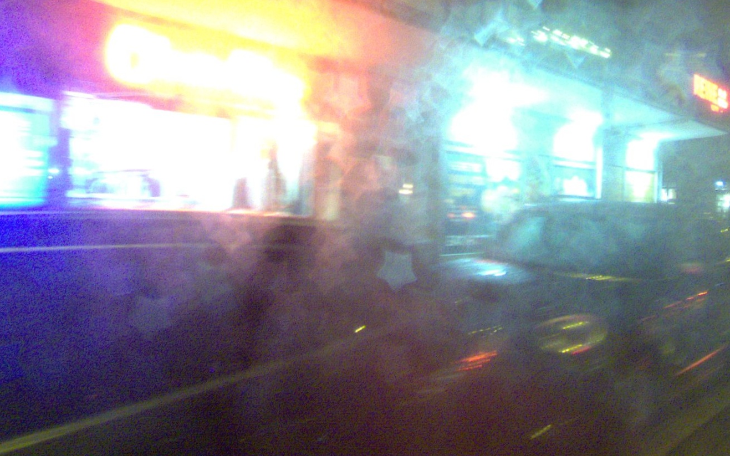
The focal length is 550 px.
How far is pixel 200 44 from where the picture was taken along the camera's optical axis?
5.30ft

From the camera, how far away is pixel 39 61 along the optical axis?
5690 mm

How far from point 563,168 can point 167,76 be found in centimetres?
999

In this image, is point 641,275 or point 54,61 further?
point 54,61

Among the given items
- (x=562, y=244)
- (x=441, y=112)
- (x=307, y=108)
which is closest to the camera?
(x=562, y=244)

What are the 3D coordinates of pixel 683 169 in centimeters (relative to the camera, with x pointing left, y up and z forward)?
(-2344, 419, 4208)

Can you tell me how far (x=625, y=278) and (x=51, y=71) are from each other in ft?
19.3

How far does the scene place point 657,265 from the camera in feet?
13.3

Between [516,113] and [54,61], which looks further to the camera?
[516,113]

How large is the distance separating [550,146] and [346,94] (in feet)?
20.7

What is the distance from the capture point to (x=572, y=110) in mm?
13023

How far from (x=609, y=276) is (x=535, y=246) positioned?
1.79 metres

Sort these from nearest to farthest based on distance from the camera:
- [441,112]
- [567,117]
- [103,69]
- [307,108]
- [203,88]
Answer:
[103,69] < [203,88] < [307,108] < [441,112] < [567,117]

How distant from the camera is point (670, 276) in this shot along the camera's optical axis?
4061mm

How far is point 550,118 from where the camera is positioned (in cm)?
1305

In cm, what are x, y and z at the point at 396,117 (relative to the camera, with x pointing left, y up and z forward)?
(-53, 184, 957)

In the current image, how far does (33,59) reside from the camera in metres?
5.69

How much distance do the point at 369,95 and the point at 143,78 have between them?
3.87 metres

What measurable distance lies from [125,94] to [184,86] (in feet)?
2.55

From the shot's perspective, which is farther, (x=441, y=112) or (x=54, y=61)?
(x=441, y=112)

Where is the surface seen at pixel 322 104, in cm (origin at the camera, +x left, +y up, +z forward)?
(67, 183, 843)

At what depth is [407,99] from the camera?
976cm

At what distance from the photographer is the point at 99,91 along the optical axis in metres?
6.06
